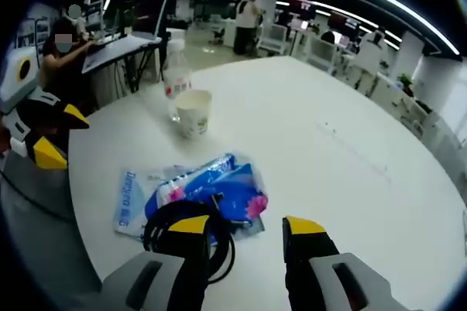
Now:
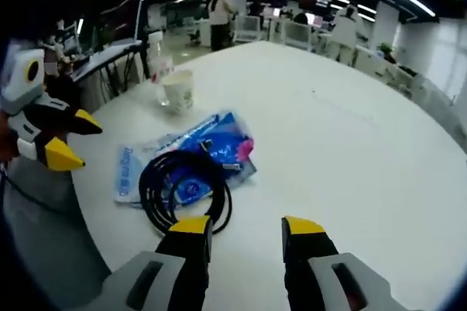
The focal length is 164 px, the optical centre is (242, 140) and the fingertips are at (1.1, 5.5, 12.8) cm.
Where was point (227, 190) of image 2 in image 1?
[232, 242]
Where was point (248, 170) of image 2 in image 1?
[256, 227]
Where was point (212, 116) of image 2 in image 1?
[227, 155]
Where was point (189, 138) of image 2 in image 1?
[199, 178]
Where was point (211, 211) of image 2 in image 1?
[212, 259]
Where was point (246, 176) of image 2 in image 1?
[254, 232]
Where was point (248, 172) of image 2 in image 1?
[256, 229]
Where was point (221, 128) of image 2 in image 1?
[235, 178]
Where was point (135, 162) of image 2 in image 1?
[138, 190]
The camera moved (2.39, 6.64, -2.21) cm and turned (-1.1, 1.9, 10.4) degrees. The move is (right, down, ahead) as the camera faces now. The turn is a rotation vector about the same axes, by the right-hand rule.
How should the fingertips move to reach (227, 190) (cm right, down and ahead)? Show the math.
Same point in image 1: (232, 242)
Lens distortion: too large to triangulate
Depth by eye ≈ 20.4 cm
Right of the camera ≈ -1.9 cm
Down from the camera ≈ 6.4 cm
From the fingertips = (right, down, depth) − fingertips = (-1.9, 6.4, 20.4) − (1.1, 5.5, 12.8) = (-3.0, 0.9, 7.6) cm
Between the fingers? no
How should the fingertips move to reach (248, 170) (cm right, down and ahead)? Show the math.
Same point in image 1: (256, 227)
Lens distortion: too large to triangulate
Depth by eye ≈ 21.8 cm
Right of the camera = (x − centre x) × depth / focal length = (248 − 242) × 21.8 / 164 = 0.8 cm
Down from the camera = (y − centre y) × depth / focal length = (170 − 140) × 21.8 / 164 = 4.0 cm
From the fingertips = (right, down, depth) − fingertips = (0.8, 4.0, 21.8) − (1.1, 5.5, 12.8) = (-0.3, -1.5, 9.0) cm
Between the fingers? no
